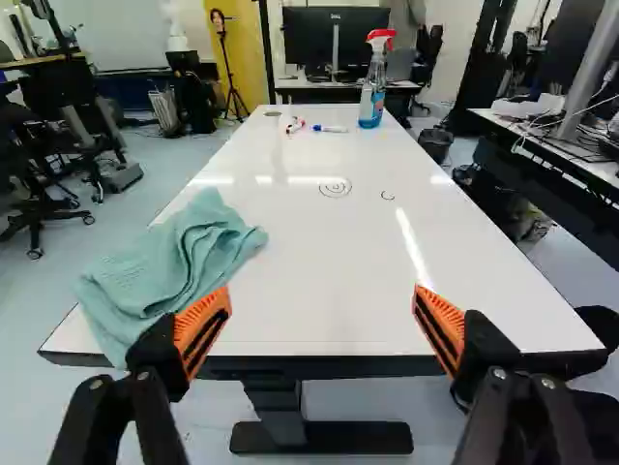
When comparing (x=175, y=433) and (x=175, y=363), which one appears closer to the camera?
(x=175, y=433)

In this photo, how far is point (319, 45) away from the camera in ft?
5.491

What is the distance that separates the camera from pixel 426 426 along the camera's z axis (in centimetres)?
81.0

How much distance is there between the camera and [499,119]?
948 millimetres

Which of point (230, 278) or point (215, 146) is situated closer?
point (230, 278)

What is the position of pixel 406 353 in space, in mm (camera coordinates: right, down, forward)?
(84, 106, 224)

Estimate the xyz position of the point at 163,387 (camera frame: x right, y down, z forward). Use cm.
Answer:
(-7.1, 6.6, 10.4)

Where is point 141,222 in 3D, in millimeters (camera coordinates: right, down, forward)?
(-1330, -155, 1717)

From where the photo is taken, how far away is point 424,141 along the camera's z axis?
2.078 m

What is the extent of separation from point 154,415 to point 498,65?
396.2 cm

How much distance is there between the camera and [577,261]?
1412mm

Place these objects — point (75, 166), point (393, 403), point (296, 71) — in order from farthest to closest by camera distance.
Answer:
1. point (75, 166)
2. point (296, 71)
3. point (393, 403)

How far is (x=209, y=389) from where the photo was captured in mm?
896

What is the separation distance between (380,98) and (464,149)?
96.47 inches

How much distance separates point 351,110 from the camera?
1.009 m

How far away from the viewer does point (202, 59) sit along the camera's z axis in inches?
156.30

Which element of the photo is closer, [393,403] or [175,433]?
[175,433]

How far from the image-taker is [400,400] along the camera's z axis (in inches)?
34.09

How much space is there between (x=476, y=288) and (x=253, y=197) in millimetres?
385

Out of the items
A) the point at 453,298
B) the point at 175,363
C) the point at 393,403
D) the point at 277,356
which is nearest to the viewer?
the point at 175,363

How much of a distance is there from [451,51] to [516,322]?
5.402 m

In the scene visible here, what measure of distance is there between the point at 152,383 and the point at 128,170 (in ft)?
8.892

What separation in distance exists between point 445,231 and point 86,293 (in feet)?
1.587
